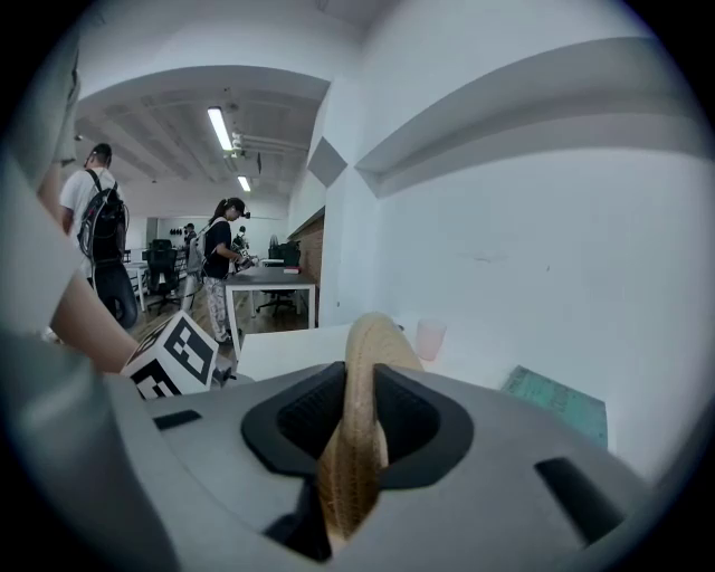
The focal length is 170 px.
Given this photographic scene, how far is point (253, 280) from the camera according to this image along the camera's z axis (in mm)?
1369

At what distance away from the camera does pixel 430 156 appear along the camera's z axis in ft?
1.707

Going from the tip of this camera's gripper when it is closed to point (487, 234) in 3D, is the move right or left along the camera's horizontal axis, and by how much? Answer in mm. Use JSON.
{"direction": "right", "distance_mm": 360}

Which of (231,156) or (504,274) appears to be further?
(231,156)

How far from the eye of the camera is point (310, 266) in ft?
8.375

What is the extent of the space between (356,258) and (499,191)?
667mm

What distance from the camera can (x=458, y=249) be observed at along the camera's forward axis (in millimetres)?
470

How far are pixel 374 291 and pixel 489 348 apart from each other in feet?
1.980

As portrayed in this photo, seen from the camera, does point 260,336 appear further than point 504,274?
Yes

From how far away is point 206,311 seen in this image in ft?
7.142

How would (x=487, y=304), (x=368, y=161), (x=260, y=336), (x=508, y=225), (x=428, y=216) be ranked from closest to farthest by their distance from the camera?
(x=508, y=225)
(x=487, y=304)
(x=260, y=336)
(x=428, y=216)
(x=368, y=161)

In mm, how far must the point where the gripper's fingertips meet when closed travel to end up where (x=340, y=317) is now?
806

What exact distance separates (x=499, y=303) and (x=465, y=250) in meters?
0.180

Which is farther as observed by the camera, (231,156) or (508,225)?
(231,156)

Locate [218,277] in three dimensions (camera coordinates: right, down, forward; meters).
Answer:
(-1.319, -0.029, 1.314)

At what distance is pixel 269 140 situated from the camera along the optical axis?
210.5 cm

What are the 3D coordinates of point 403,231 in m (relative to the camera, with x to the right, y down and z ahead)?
(0.194, -0.209, 0.687)

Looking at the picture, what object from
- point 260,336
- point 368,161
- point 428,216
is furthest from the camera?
point 368,161

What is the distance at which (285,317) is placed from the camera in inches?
94.56

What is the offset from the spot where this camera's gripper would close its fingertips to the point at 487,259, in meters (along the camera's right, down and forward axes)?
(0.358, -0.110, 0.282)

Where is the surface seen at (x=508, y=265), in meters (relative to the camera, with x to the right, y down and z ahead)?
(0.378, -0.039, 0.338)

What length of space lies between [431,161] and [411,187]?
13.3 cm

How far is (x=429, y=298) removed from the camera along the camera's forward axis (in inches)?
22.71

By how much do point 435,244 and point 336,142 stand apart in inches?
27.86

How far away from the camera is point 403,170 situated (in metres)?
0.658

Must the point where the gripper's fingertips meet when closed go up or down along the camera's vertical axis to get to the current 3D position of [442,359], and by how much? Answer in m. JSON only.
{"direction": "down", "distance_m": 0.169}

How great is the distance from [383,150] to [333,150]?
0.294 metres
